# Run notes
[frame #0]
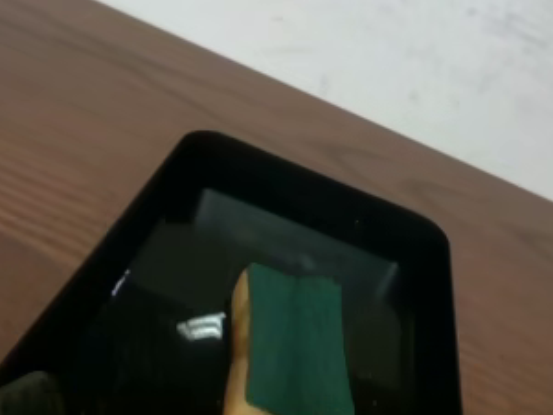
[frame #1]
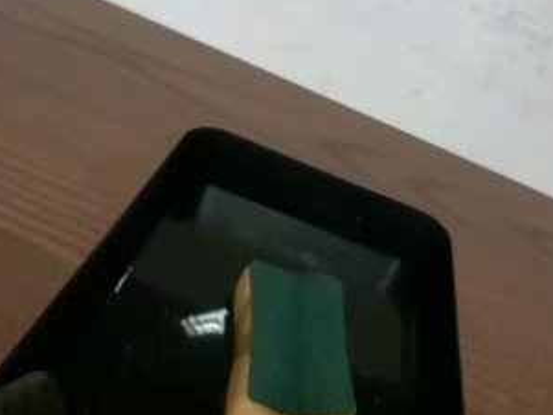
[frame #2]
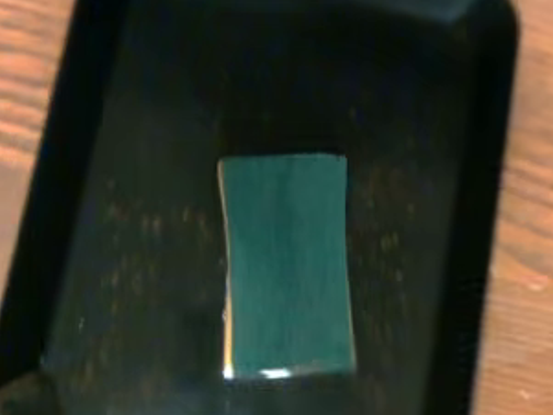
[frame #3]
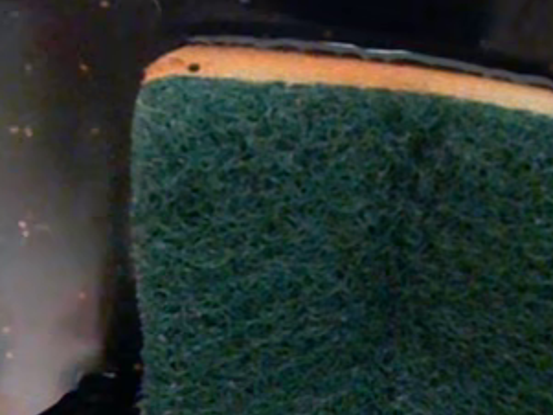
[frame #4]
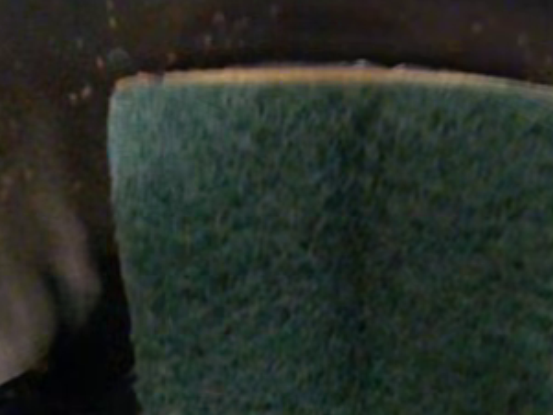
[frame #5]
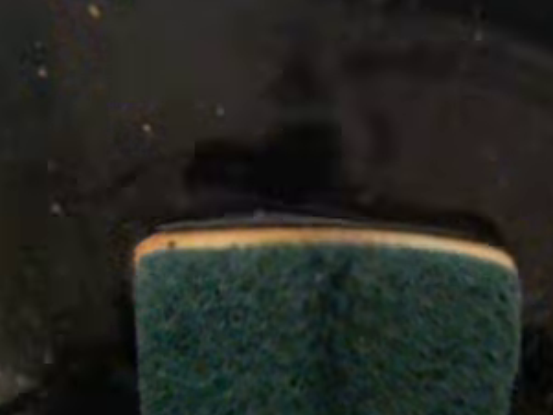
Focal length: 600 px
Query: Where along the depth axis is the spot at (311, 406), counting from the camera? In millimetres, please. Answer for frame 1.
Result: ~261 millimetres
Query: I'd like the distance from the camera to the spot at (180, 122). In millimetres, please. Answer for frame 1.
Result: ~485 millimetres
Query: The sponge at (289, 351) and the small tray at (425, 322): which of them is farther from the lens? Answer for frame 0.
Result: The small tray
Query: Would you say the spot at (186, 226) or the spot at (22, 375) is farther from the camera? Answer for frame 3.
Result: The spot at (22, 375)
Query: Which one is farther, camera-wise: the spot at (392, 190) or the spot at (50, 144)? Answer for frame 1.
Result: The spot at (392, 190)
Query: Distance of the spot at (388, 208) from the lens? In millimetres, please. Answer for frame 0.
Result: ~397 millimetres
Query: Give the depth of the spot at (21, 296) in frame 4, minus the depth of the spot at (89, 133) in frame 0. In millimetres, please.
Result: -338 millimetres
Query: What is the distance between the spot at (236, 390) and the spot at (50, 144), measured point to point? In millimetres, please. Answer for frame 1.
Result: ~224 millimetres
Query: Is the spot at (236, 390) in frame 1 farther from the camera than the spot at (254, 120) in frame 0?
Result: No
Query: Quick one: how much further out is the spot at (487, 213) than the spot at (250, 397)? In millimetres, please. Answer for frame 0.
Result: ~281 millimetres
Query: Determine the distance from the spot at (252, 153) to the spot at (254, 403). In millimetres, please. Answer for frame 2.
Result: ~114 millimetres
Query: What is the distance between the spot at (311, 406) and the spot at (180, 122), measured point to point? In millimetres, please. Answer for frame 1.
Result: ~286 millimetres
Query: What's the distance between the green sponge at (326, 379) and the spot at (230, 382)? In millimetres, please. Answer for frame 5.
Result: ~16 millimetres
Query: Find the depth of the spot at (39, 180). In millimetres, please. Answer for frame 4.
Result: ~95 millimetres
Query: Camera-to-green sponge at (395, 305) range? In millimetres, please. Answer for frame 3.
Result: ~74 millimetres
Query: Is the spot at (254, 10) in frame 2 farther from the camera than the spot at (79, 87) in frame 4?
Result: Yes
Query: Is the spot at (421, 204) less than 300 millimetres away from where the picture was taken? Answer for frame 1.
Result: No
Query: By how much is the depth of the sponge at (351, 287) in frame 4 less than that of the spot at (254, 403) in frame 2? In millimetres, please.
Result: 190 millimetres
